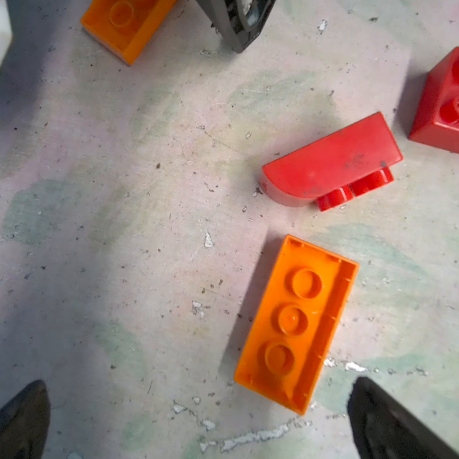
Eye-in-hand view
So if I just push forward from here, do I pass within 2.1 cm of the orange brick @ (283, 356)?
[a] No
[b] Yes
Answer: a
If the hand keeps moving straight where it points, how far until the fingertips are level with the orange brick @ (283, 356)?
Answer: 2.9 cm
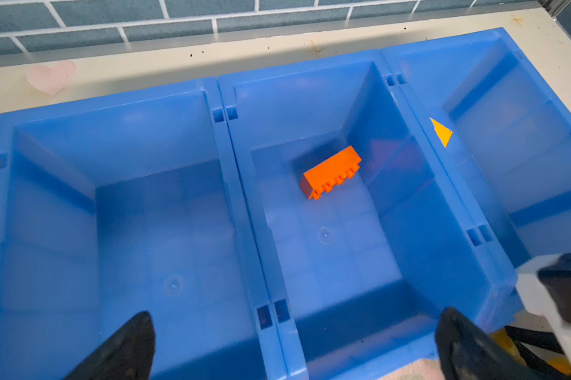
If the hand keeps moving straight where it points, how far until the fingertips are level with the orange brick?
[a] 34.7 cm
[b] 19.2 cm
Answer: b
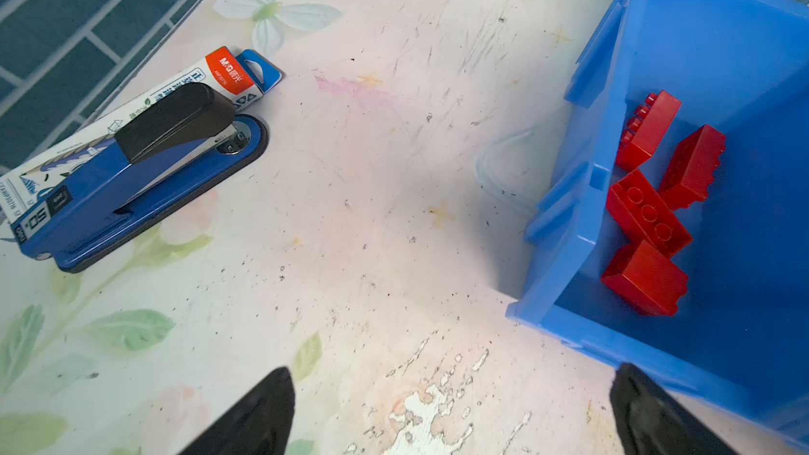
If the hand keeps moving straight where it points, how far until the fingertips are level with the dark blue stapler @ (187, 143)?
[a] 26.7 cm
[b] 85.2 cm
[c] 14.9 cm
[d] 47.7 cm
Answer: c
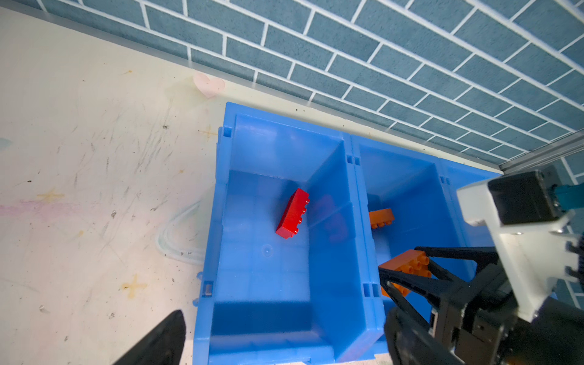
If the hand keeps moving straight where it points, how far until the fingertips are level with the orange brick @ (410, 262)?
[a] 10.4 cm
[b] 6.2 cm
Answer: a
